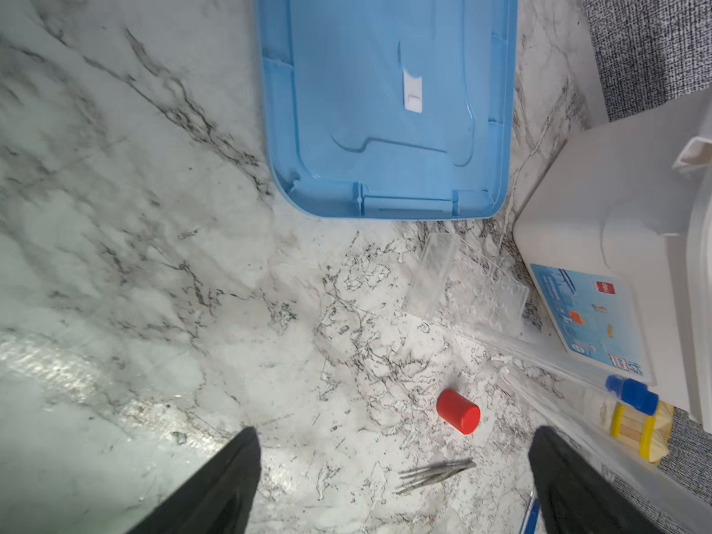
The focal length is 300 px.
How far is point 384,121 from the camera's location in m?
0.242

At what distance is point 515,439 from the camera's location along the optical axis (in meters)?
0.393

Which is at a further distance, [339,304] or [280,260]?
[339,304]

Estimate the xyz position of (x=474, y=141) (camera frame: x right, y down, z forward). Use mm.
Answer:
(120, -117, 290)

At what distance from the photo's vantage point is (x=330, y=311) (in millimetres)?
243

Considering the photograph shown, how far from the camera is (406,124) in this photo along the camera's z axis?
9.88 inches

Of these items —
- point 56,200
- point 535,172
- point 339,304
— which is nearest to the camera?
point 56,200

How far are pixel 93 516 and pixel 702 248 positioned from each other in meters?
0.412

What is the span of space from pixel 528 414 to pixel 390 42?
0.457 meters

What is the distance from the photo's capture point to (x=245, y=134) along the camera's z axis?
203mm

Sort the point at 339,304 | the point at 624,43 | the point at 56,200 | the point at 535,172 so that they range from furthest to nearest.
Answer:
the point at 624,43
the point at 535,172
the point at 339,304
the point at 56,200

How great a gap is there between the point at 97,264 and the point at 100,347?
42 millimetres

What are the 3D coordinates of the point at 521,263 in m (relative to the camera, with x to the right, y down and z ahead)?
(0.213, -0.004, 0.359)

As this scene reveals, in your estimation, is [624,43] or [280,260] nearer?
[280,260]

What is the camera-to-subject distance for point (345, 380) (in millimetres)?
255

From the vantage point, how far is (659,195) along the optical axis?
0.218 metres

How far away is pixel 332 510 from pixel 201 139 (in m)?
0.287

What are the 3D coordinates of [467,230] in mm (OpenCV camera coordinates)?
(119, -35, 306)

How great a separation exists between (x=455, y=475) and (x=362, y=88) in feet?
1.271

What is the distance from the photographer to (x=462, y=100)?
10.95 inches

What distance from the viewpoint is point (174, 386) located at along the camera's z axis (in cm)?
19.9

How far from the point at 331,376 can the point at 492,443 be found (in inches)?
10.35

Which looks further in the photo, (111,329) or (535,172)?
(535,172)
